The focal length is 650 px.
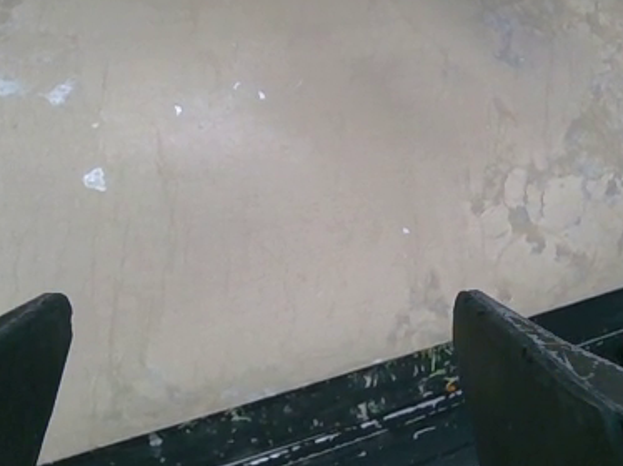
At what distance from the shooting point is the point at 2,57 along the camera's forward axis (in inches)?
17.84

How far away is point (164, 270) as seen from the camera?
466 millimetres

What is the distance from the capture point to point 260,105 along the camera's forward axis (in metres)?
0.524

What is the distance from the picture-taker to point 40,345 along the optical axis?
130 millimetres

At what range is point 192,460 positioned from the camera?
447mm

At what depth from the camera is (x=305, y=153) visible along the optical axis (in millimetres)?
530

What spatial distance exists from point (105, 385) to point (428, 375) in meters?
0.251

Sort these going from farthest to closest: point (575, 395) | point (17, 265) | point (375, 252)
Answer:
1. point (375, 252)
2. point (17, 265)
3. point (575, 395)

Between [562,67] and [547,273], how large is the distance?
0.225m

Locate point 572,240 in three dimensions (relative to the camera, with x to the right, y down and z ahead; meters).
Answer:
(0.247, 0.006, 0.619)

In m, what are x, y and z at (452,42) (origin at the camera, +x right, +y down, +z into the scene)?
(0.135, -0.184, 0.618)

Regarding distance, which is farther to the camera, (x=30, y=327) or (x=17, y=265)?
(x=17, y=265)

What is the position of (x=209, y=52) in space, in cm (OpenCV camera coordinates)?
(-8.3, -14.7, 51.7)

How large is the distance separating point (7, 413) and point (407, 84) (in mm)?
519

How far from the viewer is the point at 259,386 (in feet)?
1.555

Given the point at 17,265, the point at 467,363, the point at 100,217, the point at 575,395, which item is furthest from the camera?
the point at 100,217

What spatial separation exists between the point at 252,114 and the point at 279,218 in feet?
0.290

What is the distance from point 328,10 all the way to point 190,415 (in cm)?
36.0

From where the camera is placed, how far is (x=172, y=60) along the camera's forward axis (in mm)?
503

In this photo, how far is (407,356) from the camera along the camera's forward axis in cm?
52.6

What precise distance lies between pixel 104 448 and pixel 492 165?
1.331ft

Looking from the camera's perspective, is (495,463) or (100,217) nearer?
(495,463)

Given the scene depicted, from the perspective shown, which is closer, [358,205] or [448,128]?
[358,205]
